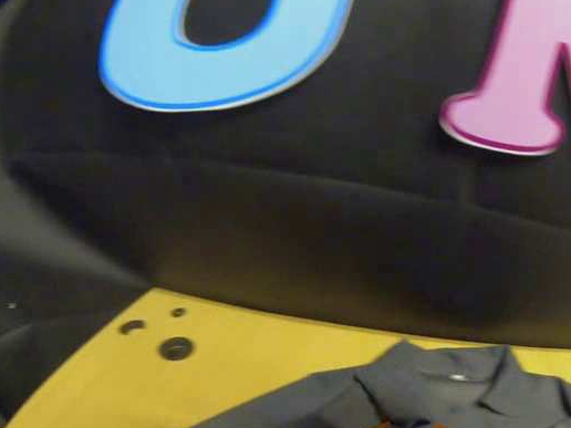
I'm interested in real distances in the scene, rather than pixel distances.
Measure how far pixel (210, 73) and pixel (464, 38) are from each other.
239 millimeters
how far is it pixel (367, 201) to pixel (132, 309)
419 millimeters
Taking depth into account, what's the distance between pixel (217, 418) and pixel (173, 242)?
260 millimeters
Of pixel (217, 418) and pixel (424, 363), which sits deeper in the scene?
Pixel (424, 363)
